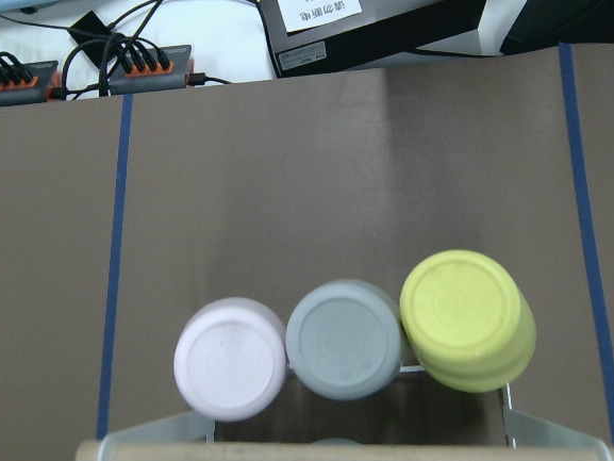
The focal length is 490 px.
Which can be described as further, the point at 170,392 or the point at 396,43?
the point at 396,43

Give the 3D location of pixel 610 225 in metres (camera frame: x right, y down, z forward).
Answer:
(0.239, -0.004, 0.391)

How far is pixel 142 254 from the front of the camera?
438 millimetres

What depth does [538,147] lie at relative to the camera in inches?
16.29

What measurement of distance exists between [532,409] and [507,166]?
0.630 ft

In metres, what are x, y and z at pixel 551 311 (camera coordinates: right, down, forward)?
(0.189, 0.062, 0.382)

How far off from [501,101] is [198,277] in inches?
11.91

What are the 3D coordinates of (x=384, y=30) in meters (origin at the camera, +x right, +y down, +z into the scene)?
(0.081, -0.210, 0.520)

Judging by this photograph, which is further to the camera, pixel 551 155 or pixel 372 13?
pixel 372 13

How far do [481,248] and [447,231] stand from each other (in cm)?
3.0

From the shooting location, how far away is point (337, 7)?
1.684ft

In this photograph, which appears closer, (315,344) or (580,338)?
(315,344)

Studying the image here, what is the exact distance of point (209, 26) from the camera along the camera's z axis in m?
0.609

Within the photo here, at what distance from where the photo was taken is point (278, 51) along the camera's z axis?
514 mm

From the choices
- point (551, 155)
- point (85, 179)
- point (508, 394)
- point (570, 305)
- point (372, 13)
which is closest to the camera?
point (508, 394)

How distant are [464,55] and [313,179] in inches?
10.13

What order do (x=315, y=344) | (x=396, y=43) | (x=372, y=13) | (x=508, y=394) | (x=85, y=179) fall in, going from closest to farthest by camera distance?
(x=315, y=344), (x=508, y=394), (x=85, y=179), (x=372, y=13), (x=396, y=43)

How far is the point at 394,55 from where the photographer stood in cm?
56.3

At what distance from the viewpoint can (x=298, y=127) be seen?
1.467ft

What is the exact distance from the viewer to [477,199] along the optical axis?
1.345 ft

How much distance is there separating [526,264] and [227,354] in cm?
26.0

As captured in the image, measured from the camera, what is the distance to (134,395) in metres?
0.409

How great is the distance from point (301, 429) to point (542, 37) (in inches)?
17.53
